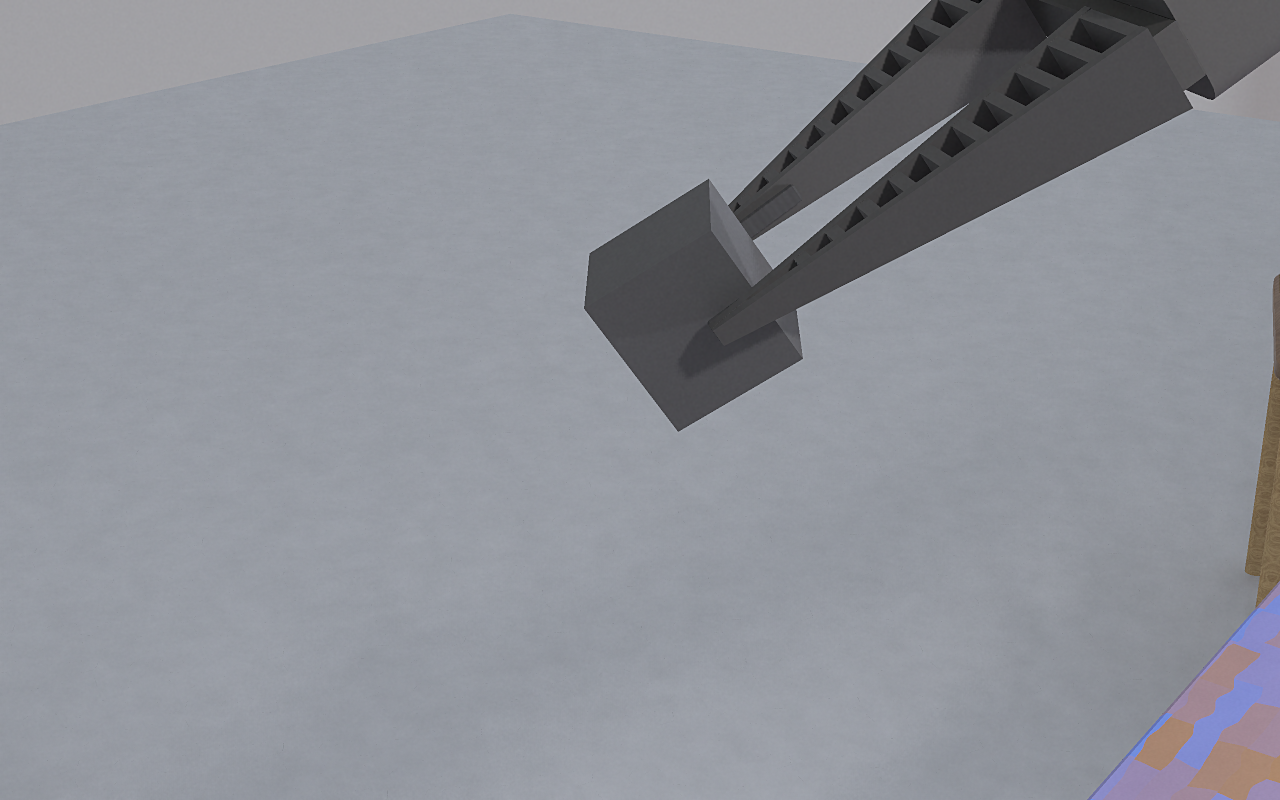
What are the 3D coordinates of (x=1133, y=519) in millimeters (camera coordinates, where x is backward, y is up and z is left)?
(-2957, -186, -768)

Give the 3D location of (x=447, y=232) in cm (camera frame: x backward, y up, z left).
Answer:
(-438.6, 38.6, 44.4)

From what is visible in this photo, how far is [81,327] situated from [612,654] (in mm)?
1679

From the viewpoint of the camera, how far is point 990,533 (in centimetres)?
290.4

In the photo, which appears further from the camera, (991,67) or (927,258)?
(927,258)

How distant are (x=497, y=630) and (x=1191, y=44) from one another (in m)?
2.307

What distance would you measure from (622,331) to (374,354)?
3281 mm

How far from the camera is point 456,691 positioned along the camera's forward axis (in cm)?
244.6

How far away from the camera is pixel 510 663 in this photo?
2.516 m

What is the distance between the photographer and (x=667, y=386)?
38.3 cm

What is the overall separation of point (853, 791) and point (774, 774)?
9.7 cm

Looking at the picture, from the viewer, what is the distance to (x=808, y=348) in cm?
367.4

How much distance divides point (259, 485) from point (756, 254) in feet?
8.961

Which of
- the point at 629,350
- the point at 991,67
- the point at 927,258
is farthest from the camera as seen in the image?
the point at 927,258

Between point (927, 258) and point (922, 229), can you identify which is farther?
point (927, 258)

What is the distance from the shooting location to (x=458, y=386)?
3.465m

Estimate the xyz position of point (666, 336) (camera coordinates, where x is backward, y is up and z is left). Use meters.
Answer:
(-0.378, 0.013, -0.005)

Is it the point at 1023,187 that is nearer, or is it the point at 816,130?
the point at 1023,187

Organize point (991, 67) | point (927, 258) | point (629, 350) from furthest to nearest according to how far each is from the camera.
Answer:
point (927, 258), point (991, 67), point (629, 350)

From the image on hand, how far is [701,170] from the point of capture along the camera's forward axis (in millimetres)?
4938

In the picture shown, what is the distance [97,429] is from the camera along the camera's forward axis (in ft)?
10.684

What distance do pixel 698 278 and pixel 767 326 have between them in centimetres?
1.7

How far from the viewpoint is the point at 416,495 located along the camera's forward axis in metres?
3.014
